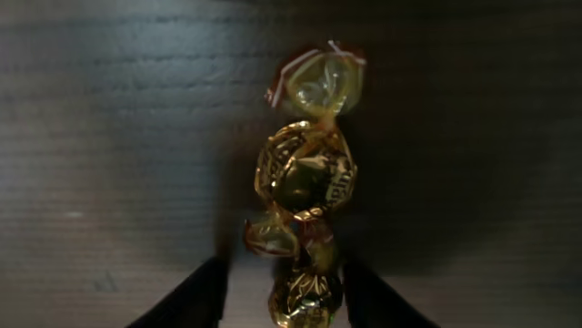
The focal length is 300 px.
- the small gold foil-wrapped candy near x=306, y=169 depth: 67 mm
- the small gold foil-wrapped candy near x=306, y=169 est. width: 23 mm
